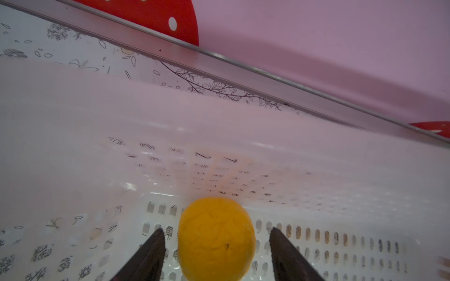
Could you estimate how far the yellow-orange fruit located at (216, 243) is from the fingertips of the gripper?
I estimate 0.2 cm.
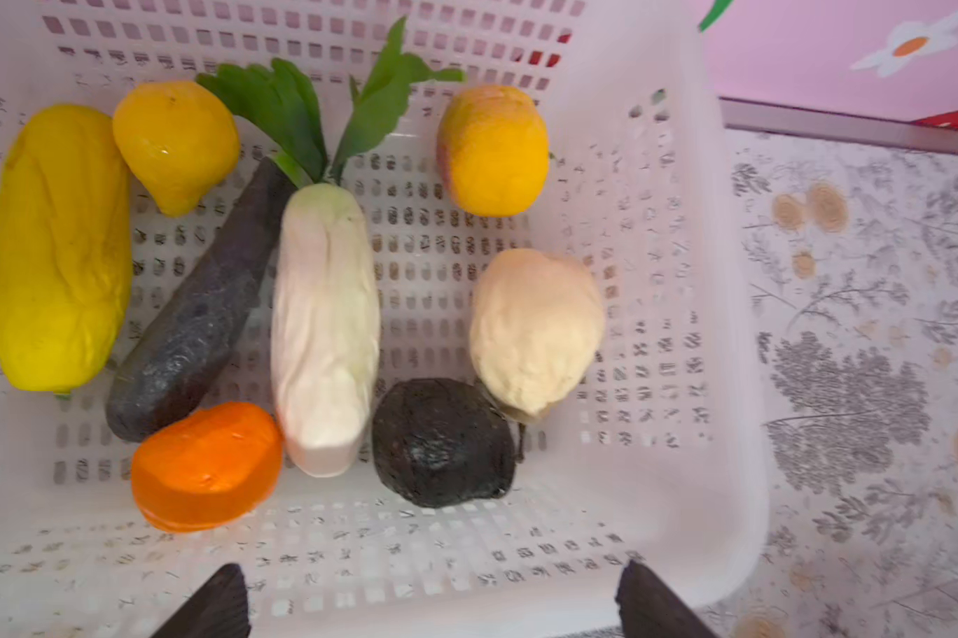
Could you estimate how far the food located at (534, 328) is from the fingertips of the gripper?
I estimate 14.5 cm.
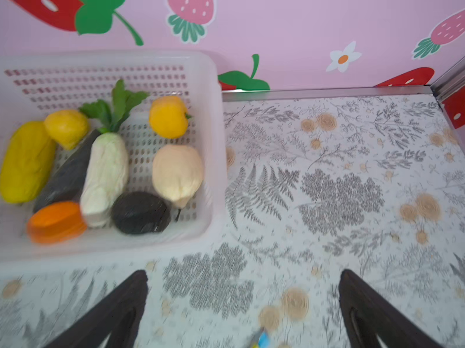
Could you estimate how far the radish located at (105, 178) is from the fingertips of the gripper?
I estimate 27.2 cm.
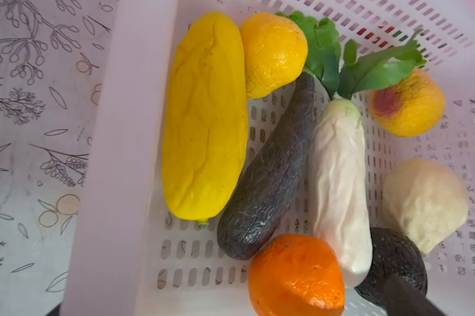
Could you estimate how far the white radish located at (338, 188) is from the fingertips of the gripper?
I estimate 12.1 cm.
